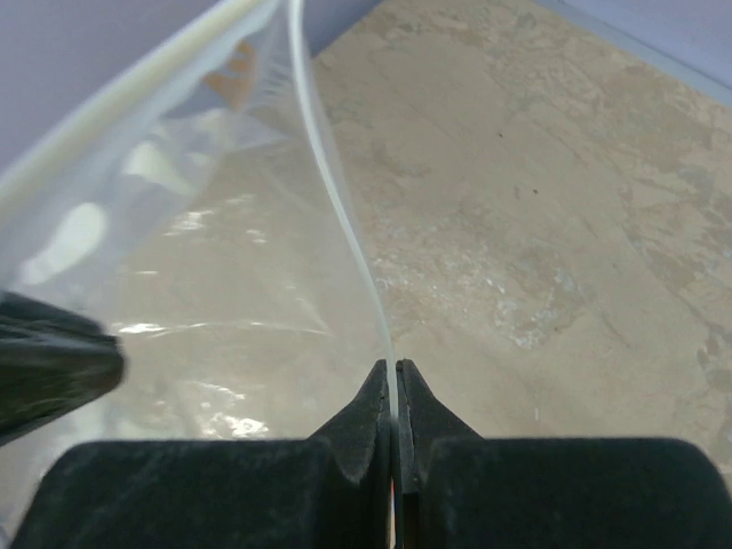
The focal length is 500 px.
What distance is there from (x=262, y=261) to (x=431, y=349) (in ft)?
0.577

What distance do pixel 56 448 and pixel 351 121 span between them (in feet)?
1.332

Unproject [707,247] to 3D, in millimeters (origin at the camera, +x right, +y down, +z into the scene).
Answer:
(277, -22, 382)

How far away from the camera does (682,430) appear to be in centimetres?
33.7

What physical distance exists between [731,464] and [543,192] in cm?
25.2

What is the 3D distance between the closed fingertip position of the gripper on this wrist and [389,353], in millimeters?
270

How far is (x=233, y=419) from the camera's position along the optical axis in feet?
1.363

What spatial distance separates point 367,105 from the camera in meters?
0.516

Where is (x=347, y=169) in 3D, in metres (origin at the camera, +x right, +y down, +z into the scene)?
(-0.018, -0.103, 0.491)

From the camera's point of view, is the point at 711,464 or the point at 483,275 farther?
the point at 483,275

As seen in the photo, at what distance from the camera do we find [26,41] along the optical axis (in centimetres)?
40.8

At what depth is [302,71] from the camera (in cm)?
55.3

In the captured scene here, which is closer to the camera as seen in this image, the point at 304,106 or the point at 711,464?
the point at 711,464

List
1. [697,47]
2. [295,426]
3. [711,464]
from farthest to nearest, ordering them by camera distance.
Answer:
1. [697,47]
2. [295,426]
3. [711,464]

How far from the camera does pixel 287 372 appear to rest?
42.2 cm

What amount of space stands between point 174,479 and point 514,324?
386mm

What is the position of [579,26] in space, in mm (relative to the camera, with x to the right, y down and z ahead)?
(219, -255, 495)

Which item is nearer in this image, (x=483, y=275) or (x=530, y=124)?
(x=483, y=275)

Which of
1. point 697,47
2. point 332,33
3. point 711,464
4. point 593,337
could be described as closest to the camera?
point 711,464

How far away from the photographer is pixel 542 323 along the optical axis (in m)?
0.390

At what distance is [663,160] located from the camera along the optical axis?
1.374 feet

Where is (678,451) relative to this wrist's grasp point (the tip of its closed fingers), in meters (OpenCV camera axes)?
(0.012, -0.016, -0.115)

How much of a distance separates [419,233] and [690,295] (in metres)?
0.226

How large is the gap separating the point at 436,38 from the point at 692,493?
0.571m

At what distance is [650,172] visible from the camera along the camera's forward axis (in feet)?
1.369

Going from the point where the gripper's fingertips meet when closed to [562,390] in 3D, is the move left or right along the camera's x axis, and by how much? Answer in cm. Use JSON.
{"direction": "right", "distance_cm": 14.1}

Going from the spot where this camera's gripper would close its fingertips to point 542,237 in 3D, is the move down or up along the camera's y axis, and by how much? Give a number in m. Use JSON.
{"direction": "up", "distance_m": 0.060}
